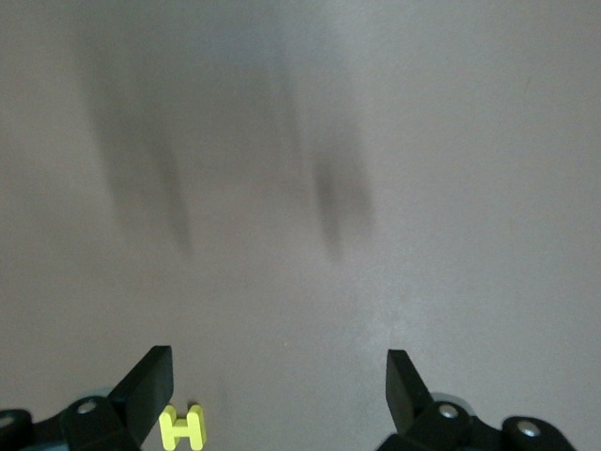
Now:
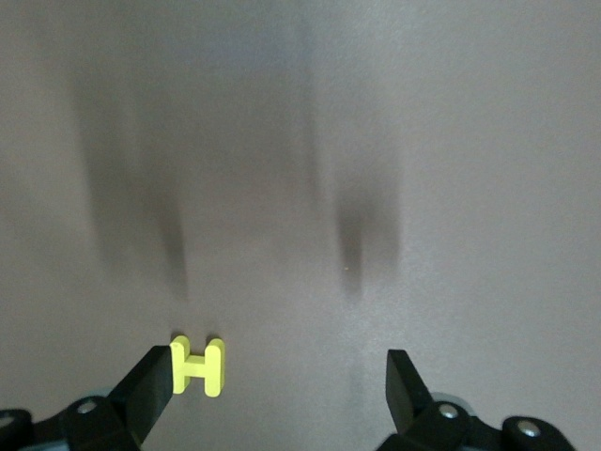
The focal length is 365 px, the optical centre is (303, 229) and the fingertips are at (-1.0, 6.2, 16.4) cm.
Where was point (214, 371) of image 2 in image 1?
[196, 431]
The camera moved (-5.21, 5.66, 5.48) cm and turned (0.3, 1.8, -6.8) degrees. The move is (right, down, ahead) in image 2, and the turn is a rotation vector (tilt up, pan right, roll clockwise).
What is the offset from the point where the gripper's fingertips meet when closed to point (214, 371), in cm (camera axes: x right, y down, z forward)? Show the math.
Match in image 1: (196, 431)
Lens distortion: small
Corrected for the turn = (196, 431) rotated by (-0.3, -1.8, 6.8) degrees = (159, 421)
Parallax in x = 159 - 214 = -55 px
Pixels from centre = 159 - 303 = -144 px
Depth = (focal length * move right - pixels from centre * move ahead) / parallax = (365 * (-5.21) - (-144) * 5.48) / (-55) = (-1901.65 - (-789.12)) / (-55) = -1112.53 / (-55) = 20.2 cm
Right of the camera = (x - centre x) * depth / focal length = (214 - 303) * 20.2 / 365 = -4.9 cm
Down from the camera = (y - centre y) * depth / focal length = (371 - 229) * 20.2 / 365 = 7.9 cm
Offset = (right, down, depth) - fingertips = (-4.9, 7.9, 20.2) - (-1.0, 6.2, 16.4) = (-3.9, 1.7, 3.8) cm
Between the fingers? no
